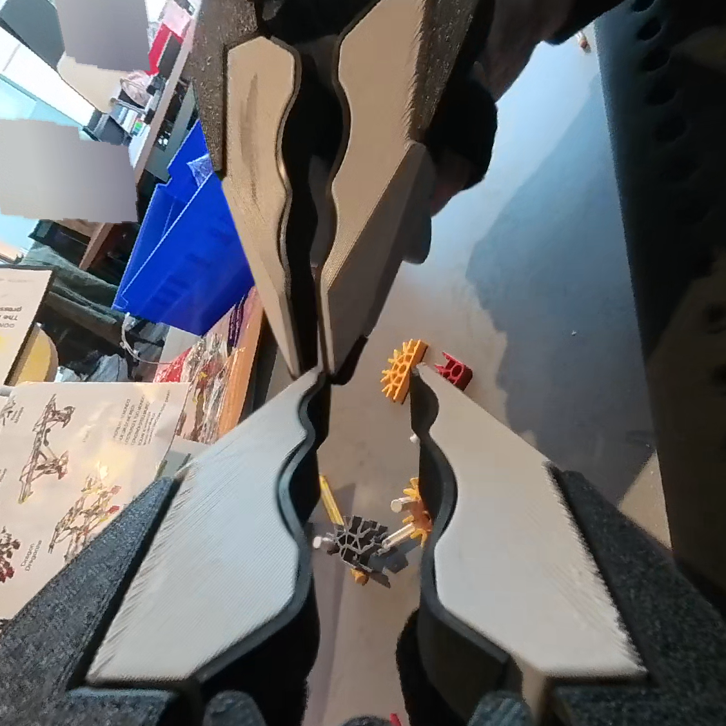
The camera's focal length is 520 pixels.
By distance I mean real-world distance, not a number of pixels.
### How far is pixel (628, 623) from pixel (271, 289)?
About 11.9 cm.

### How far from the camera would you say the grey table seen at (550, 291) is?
24.8 cm from the camera.

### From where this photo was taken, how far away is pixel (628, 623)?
6.3 cm or so.

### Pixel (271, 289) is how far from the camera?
Estimated at 15.0 cm.

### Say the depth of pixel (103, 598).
The depth is 6.9 cm.

